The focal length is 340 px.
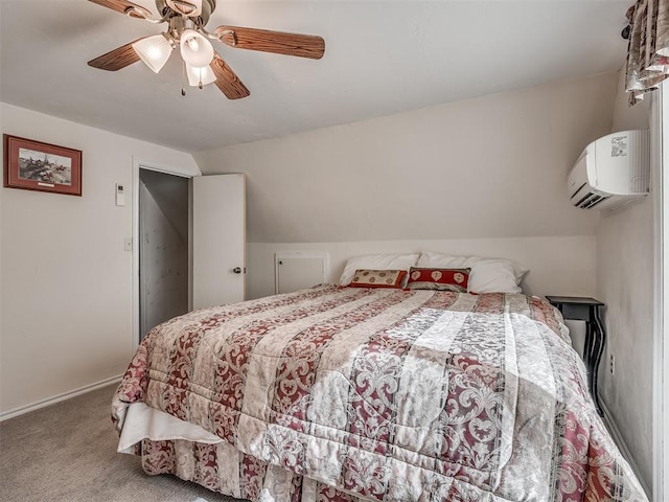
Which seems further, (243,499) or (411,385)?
(243,499)

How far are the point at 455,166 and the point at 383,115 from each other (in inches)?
28.1

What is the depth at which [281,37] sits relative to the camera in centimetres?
131

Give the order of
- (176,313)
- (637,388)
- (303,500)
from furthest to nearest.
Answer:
(176,313) → (637,388) → (303,500)

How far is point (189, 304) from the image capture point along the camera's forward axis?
3777mm

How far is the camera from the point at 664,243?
1.28 metres

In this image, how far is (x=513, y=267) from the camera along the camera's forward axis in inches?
111

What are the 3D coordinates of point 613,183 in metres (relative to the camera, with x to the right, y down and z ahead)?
(1.32, -0.32, 1.62)

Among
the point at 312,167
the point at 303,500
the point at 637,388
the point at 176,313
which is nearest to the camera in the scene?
the point at 303,500

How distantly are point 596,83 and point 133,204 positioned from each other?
3541 mm

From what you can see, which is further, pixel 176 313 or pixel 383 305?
pixel 176 313

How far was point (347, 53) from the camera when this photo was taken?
1.76 meters

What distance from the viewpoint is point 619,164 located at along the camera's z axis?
5.25 ft

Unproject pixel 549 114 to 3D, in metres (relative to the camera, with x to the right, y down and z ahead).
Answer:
(1.44, -0.92, 2.29)

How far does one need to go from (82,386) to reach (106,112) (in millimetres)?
2090

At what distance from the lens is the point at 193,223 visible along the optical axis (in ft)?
12.0

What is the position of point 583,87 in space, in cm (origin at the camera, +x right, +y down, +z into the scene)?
(155, -101, 212)

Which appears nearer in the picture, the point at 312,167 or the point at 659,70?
the point at 659,70

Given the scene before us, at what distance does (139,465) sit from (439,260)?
2.53 m

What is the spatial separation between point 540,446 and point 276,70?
2.02m

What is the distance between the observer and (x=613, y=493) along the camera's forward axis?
0.78m

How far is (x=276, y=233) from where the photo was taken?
394cm

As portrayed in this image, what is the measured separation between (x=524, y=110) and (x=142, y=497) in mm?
3048
